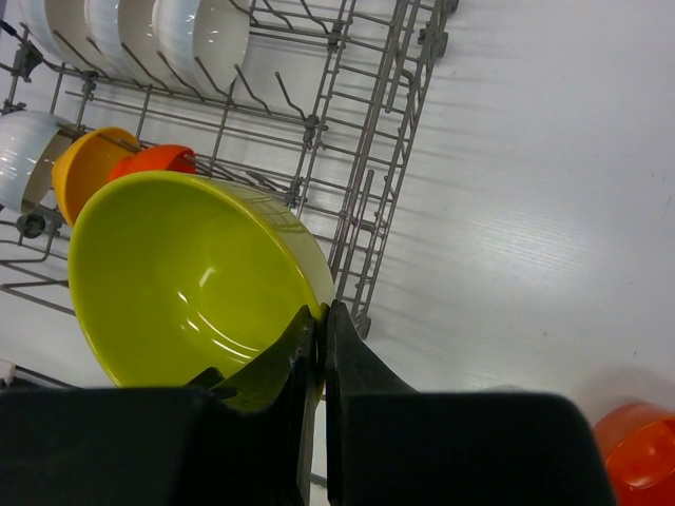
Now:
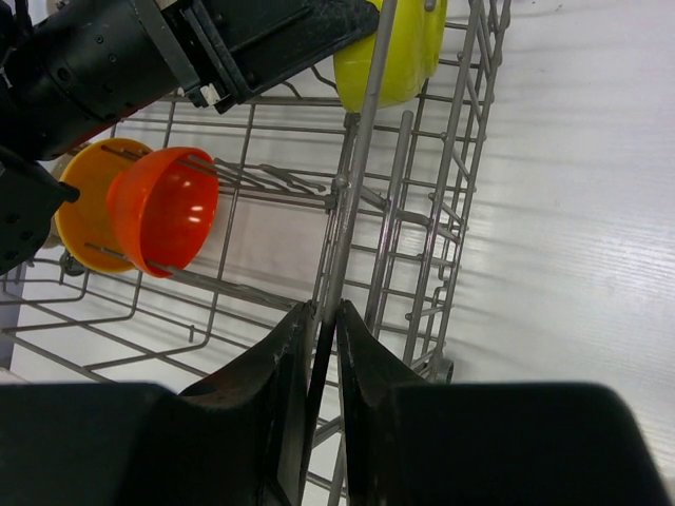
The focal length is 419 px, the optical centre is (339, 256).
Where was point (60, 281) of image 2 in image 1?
[19, 243]
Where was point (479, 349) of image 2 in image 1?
[390, 311]
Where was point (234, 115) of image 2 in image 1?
[206, 114]
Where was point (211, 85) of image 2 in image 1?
moved
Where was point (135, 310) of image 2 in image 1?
hidden
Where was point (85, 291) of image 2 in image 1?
[49, 253]
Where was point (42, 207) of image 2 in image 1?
moved
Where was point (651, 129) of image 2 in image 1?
[508, 170]
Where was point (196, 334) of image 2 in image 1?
hidden
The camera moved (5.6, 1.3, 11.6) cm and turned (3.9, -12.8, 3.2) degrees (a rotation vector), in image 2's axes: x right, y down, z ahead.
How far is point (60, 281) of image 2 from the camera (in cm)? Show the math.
Same point in image 1: (19, 243)
Lens distortion: small
Corrected for the turn = (19, 243) rotated by (-3.9, 12.8, -3.2) degrees = (148, 285)
Parallax in x = 148 - 60 = 88 px
Pixels from centre = 148 - 339 = -191 px
Depth = (focal length * move right - pixels from centre * move ahead) / parallax = (419 * 5.6 - (-191) * 11.6) / 88 = (2346.4 - (-2215.6)) / 88 = 4562 / 88 = 51.8 cm
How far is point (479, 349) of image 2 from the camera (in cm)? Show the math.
Same point in image 1: (390, 311)
Lens distortion: small
Corrected for the turn = (390, 311) rotated by (-3.9, 12.8, -3.2) degrees = (495, 338)
Parallax in x = 495 - 479 = 16 px
Pixels from centre = 495 - 339 = 156 px
Depth = (focal length * move right - pixels from centre * move ahead) / parallax = (419 * 5.6 - 156 * 11.6) / 16 = (2346.4 - 1809.6) / 16 = 536.8 / 16 = 33.5 cm
